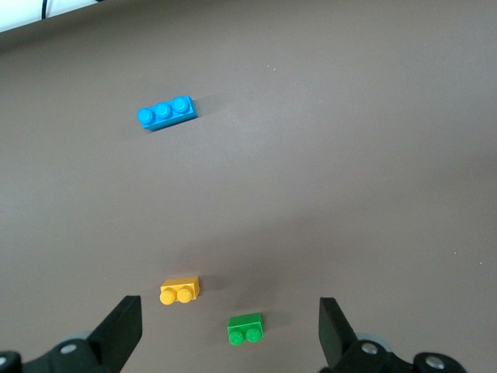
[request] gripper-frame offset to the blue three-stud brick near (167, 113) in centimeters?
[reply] Left: 13.5cm; up: 16.3cm; forward: 36.9cm.
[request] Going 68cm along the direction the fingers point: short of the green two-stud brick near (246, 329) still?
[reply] No.
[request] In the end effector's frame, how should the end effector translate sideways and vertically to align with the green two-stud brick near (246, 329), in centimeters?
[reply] Right: 0.2cm; down: 22.4cm.
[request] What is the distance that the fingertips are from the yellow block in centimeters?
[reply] 40.2cm.
